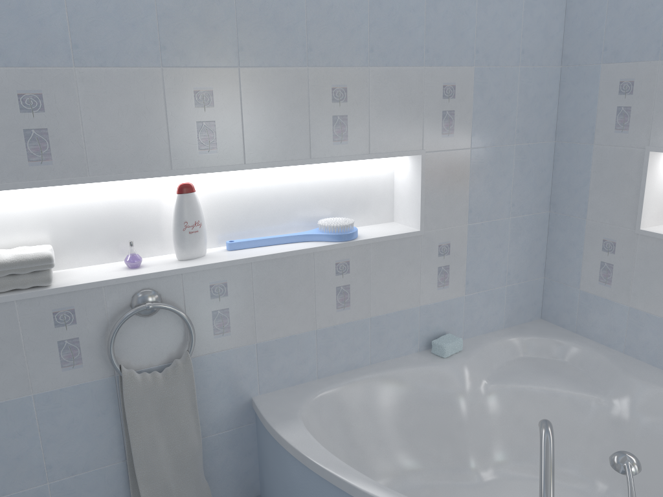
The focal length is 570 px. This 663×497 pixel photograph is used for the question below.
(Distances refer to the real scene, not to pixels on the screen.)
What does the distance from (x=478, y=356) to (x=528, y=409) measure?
0.29 metres

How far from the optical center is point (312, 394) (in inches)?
88.1

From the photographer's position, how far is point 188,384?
6.60 feet

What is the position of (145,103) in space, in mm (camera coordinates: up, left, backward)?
(455, 583, -1799)

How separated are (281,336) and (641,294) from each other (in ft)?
4.93

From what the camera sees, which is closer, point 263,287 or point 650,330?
point 263,287

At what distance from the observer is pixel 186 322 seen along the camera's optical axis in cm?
198

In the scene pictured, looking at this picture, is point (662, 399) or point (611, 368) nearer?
point (662, 399)

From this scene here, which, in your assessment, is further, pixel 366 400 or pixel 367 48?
pixel 366 400

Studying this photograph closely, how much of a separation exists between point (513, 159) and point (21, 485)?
2.29 meters

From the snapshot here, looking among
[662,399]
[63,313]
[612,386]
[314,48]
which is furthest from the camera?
[612,386]

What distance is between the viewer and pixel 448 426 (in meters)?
2.39

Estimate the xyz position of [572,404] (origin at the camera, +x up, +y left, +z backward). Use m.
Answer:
(-0.64, -0.99, -2.37)

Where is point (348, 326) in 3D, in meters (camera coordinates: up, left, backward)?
(-0.32, -0.07, -2.36)

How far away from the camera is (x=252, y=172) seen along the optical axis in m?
2.22

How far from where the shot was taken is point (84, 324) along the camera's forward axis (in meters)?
1.86

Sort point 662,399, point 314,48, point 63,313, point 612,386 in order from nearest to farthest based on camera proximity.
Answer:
point 63,313 < point 314,48 < point 662,399 < point 612,386

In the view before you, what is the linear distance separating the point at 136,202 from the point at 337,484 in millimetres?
1171

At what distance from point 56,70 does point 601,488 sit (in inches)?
95.7

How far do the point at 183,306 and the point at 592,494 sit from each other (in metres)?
1.74

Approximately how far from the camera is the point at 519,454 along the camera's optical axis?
7.90ft

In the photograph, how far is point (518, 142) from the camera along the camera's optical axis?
2564 mm

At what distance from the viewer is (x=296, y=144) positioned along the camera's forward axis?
2070 millimetres
